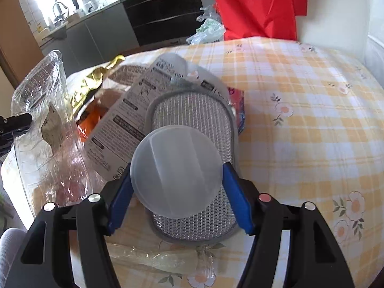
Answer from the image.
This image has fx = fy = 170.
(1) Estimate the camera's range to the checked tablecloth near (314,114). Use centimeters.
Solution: 19
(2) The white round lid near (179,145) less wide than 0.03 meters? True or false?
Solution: False.
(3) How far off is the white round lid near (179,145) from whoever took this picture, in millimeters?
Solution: 109
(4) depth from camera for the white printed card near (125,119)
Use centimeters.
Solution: 17
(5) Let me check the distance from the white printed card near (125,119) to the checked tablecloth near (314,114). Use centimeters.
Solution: 26
